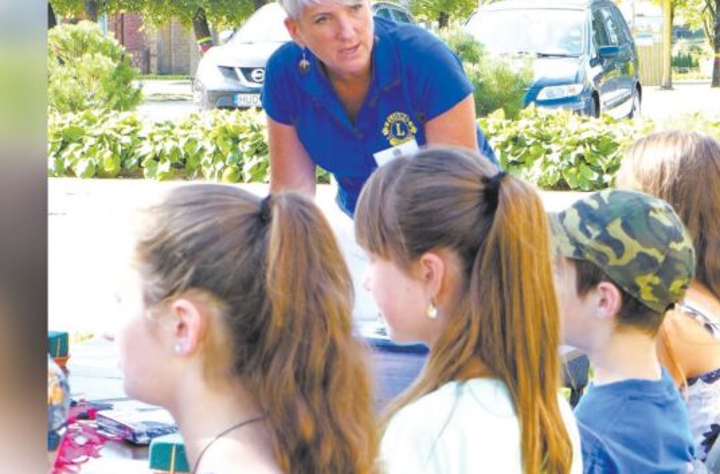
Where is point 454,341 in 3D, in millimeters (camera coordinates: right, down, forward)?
(124, 137, 1823)

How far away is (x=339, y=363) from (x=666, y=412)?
80cm

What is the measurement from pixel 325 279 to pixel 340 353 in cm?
8

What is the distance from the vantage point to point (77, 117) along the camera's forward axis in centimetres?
1341

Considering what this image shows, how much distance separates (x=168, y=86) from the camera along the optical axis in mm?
33843

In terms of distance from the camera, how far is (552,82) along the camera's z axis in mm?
13242

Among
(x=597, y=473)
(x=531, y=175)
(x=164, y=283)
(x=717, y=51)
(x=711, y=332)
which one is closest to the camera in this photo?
(x=164, y=283)

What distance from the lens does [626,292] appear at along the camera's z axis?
2154mm

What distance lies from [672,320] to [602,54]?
35.5ft

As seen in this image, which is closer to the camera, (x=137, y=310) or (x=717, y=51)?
(x=137, y=310)

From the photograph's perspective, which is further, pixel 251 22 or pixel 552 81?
pixel 251 22

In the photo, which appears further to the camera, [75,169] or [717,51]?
[717,51]

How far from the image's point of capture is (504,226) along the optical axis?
183cm

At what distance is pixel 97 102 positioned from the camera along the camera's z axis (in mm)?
15180

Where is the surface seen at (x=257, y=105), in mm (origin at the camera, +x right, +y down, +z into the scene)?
(-1059, -1359, 14565)

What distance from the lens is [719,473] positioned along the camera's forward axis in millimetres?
2128

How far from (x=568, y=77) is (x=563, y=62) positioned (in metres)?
0.23

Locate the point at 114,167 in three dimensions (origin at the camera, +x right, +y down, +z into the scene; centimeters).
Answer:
(-220, -62, 1268)

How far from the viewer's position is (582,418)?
216 cm

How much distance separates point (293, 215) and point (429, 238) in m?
0.42

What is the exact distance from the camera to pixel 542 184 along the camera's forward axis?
1097cm

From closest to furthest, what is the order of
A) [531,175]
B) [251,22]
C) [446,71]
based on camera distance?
1. [446,71]
2. [531,175]
3. [251,22]

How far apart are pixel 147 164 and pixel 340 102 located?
9582 millimetres
